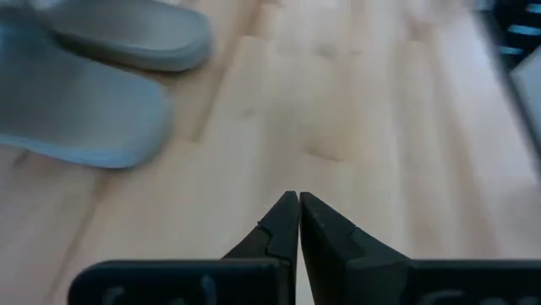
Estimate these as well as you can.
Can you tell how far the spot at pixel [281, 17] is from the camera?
14.2 inches
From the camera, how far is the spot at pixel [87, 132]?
8.2 inches
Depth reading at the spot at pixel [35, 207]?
7.7 inches
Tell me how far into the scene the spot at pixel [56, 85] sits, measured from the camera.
8.9 inches
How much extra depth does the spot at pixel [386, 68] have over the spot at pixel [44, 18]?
2.8 inches
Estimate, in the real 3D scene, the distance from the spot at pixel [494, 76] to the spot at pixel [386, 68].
5.9 inches
